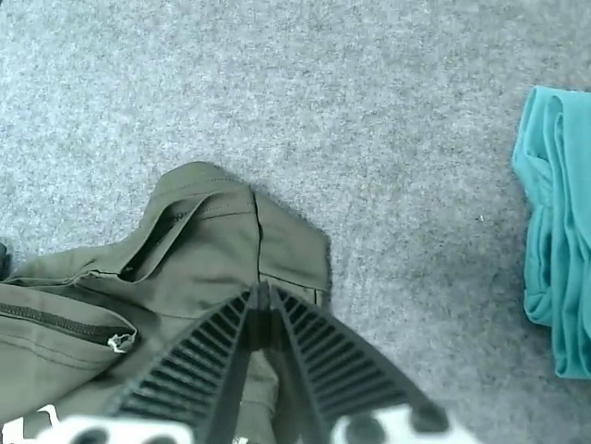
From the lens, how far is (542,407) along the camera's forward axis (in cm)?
21.1

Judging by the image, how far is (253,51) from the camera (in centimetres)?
30.7

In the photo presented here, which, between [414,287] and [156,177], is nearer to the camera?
[414,287]

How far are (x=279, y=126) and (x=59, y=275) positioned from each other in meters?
0.18

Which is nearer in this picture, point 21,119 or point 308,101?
point 308,101

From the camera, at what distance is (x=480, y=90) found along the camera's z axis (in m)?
0.26

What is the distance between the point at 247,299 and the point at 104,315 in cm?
16.5

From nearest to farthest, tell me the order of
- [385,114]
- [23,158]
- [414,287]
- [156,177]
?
[414,287] < [385,114] < [156,177] < [23,158]

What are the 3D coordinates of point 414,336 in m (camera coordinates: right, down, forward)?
(0.067, 0.063, 0.233)

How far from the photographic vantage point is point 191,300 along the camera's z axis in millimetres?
262

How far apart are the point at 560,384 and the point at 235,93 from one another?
10.45 inches

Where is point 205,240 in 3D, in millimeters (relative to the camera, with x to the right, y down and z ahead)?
(-56, 11, 265)

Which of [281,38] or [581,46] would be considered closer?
[581,46]

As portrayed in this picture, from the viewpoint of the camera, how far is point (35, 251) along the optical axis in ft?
1.02

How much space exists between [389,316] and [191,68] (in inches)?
9.02

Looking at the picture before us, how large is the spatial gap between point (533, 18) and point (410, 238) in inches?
6.32

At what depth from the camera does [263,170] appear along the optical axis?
279 millimetres

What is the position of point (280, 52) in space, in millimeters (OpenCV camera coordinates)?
(-9, -123, 301)

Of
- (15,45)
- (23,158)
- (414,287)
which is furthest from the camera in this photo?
(15,45)

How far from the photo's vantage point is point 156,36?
33.4 cm

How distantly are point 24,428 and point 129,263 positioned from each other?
0.390 feet

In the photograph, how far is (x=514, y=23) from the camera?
0.26m

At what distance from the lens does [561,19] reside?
0.26m
